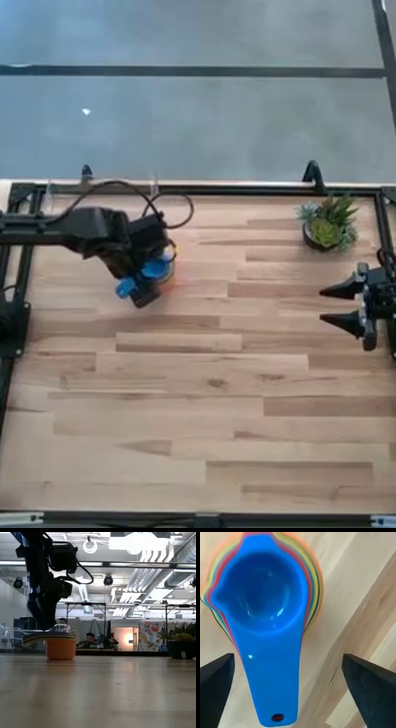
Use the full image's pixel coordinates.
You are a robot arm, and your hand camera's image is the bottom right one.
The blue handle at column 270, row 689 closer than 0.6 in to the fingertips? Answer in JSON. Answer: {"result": false}
